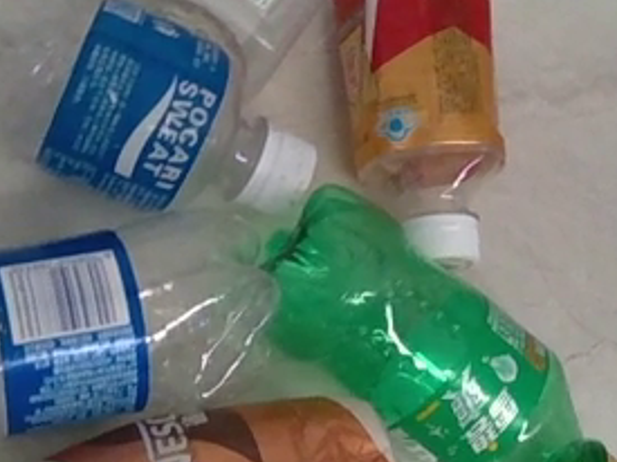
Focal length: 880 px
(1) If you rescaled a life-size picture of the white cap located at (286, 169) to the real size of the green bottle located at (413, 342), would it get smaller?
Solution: No
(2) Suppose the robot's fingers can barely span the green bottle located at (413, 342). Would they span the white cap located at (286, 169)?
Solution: Yes
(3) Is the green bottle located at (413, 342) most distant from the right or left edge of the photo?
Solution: Left
